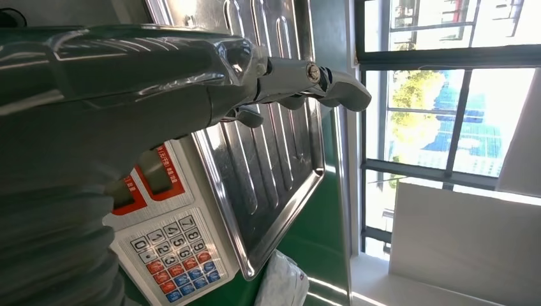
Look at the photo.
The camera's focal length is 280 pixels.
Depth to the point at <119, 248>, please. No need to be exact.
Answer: 0.24 m
